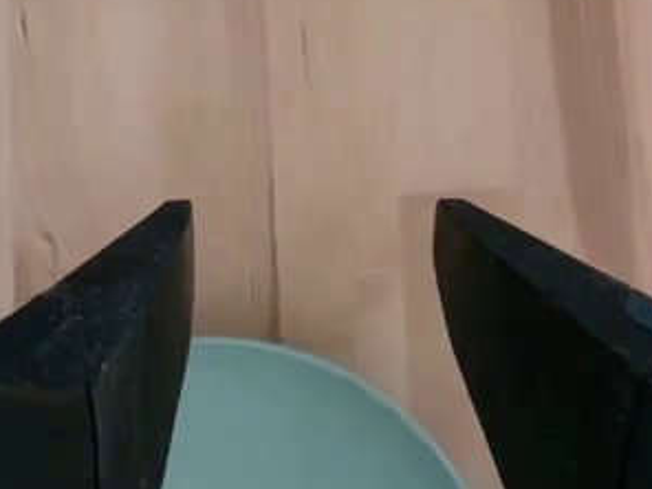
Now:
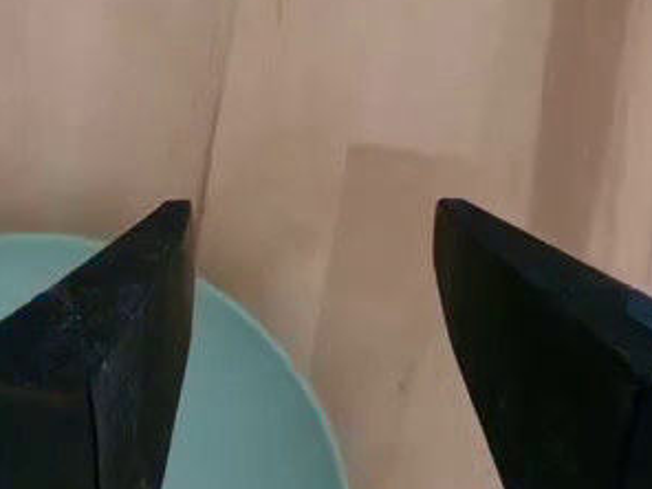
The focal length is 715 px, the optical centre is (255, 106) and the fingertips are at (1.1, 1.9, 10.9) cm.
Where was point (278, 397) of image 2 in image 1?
[384, 436]
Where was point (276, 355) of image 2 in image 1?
[376, 400]
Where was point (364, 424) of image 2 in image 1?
[475, 451]
